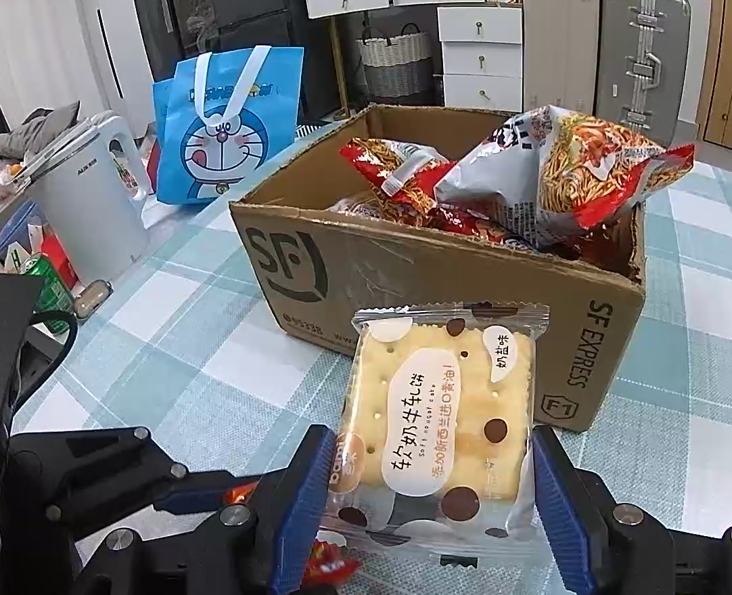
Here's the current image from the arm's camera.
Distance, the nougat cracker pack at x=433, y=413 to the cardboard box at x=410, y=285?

Best guess: 90 millimetres.

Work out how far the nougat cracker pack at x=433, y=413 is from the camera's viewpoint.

Maybe 114 millimetres.

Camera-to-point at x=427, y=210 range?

Close to 208 millimetres.

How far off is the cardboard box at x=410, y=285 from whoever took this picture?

Close to 195 millimetres.

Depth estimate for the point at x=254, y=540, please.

70 millimetres.

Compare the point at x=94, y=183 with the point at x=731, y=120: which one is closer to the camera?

Looks like the point at x=94, y=183.

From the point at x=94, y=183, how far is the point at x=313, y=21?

Approximately 2377 millimetres.

